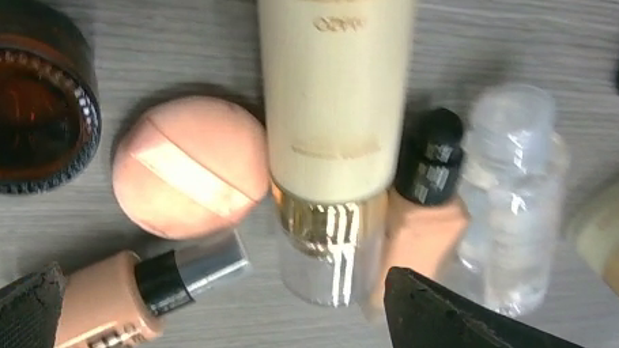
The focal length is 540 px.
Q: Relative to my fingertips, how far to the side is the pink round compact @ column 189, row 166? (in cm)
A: left: 1.4 centimetres
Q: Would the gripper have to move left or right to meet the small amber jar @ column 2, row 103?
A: left
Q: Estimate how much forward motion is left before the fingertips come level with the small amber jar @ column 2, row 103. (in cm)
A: 2.3 centimetres
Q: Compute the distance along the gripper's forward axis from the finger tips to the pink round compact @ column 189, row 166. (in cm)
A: 4.6 centimetres
